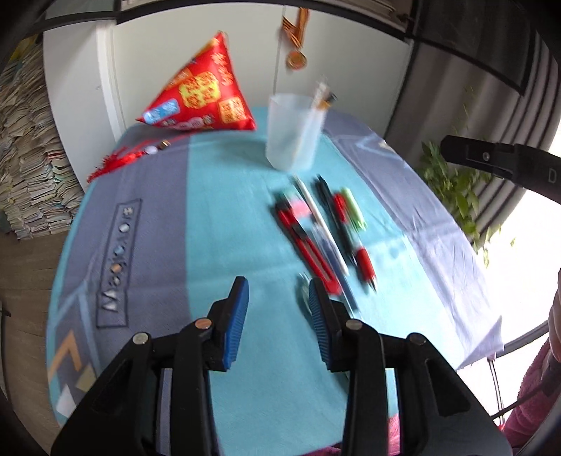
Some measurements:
How far is it from the surface at <171, 300> over to the surface at <172, 108>? A rough figure will do. -> 284mm.
Say which is more distant from the camera: the surface at <171, 300> or the surface at <305, 273>. -> The surface at <305, 273>.
What's the camera depth reading for the surface at <315, 229>? A rough figure will do. -> 225mm.
Tell me the distance between the camera and the surface at <254, 176>. A rough figure will do. -> 281mm.
Which of the surface at <346, 278> or the surface at <384, 63> is the shorter distance from the camera? -> The surface at <346, 278>.
Say how far the surface at <254, 176> is from the surface at <346, 278>. A rough figure will do. -> 175mm.
How far is the surface at <315, 229> from the surface at <305, 273>? A rough figure will do. -> 51mm.
What's the range from the camera to the surface at <172, 108>? A rough figure will do. -> 268mm.
